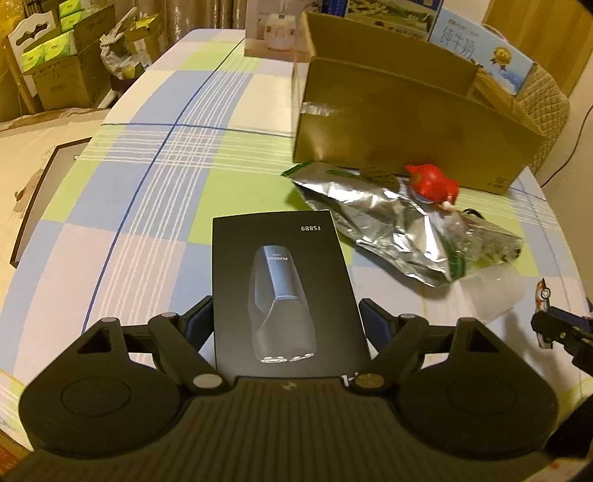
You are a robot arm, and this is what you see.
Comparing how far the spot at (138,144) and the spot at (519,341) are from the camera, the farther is the spot at (138,144).
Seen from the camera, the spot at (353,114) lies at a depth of 25 cm.
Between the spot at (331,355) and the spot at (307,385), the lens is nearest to the spot at (307,385).
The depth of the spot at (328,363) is 12 cm.
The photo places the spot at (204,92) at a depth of 37 cm.
